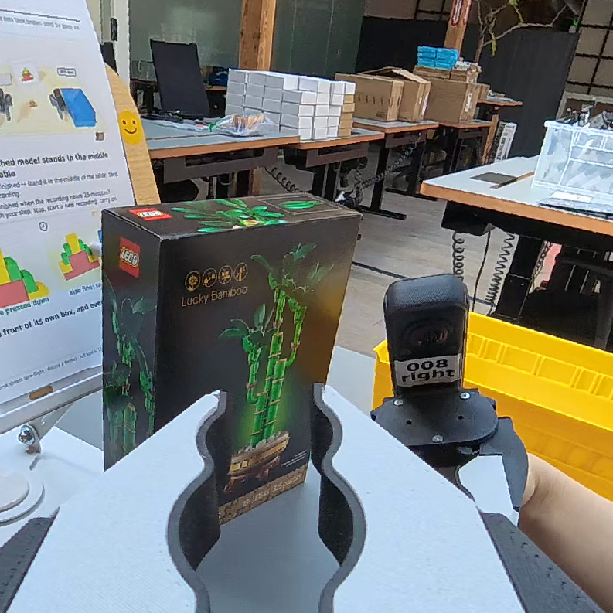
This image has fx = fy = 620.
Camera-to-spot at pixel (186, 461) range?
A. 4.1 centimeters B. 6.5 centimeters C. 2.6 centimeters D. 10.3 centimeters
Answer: D.
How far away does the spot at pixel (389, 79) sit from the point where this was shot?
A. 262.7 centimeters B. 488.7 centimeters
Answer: B.
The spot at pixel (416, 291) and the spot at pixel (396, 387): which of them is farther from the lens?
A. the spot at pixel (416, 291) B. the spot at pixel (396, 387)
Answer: B.
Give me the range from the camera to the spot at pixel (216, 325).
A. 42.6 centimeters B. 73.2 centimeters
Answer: A.
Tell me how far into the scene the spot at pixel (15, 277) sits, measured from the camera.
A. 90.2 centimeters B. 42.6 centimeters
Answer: B.
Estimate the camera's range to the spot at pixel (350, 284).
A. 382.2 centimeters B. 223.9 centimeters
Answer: A.
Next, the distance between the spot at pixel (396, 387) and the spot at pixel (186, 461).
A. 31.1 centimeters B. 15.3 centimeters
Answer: A.
